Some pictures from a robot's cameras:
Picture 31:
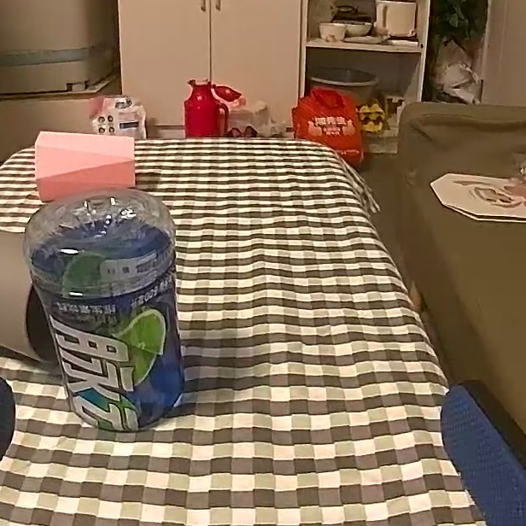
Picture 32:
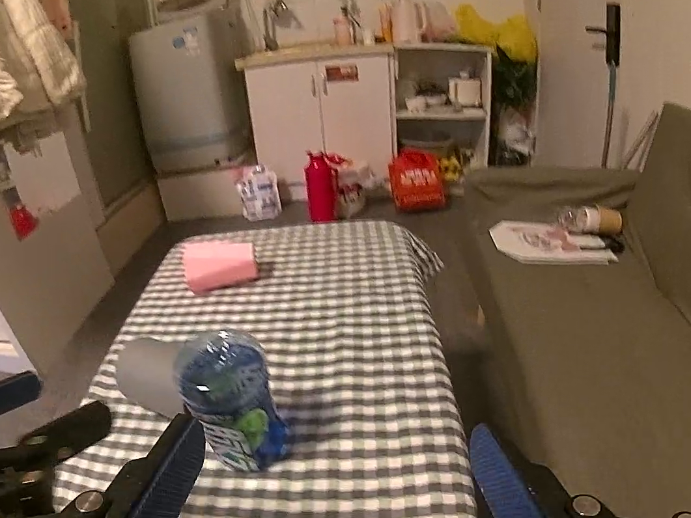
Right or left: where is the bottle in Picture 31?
Left.

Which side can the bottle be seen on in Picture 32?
Left.

